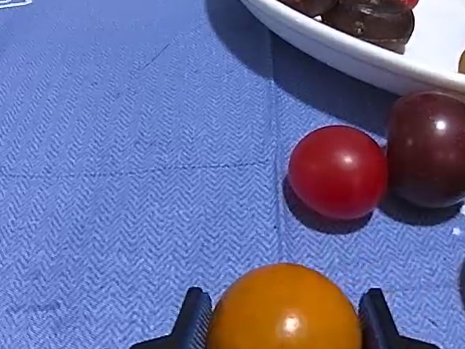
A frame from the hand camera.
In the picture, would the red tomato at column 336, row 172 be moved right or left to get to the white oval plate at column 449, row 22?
Right
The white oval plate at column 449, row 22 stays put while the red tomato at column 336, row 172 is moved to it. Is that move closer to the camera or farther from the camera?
Farther
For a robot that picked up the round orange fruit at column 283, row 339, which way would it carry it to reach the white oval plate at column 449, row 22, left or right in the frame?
Right
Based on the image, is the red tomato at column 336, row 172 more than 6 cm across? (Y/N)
N
